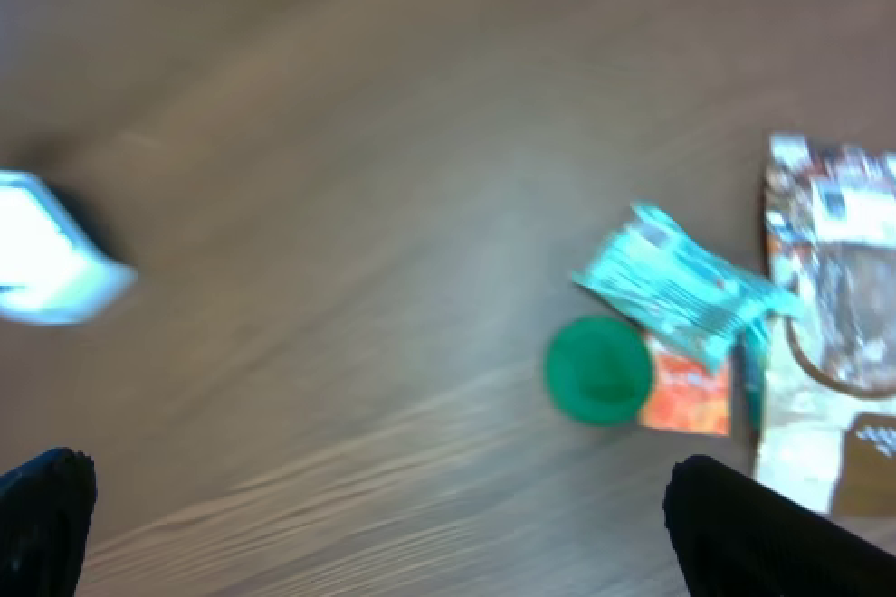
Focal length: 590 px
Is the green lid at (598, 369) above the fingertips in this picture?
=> Yes.
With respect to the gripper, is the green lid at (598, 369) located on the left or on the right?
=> It's right for the green lid at (598, 369).
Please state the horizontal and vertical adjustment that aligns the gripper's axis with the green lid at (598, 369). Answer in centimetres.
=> To line the gripper up with the green lid at (598, 369) in its own frame, it should move 12.3 cm right and 13.2 cm down.
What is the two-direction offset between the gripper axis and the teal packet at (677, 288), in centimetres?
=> The in-plane displacement from the gripper axis to the teal packet at (677, 288) amounts to 18.9 cm right and 10.4 cm down.
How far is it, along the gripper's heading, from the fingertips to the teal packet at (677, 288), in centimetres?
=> About 28.2 cm along the axis.
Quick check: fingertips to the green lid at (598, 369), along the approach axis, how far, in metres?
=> Roughly 0.227 m.
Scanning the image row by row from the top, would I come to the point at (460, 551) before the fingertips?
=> No.
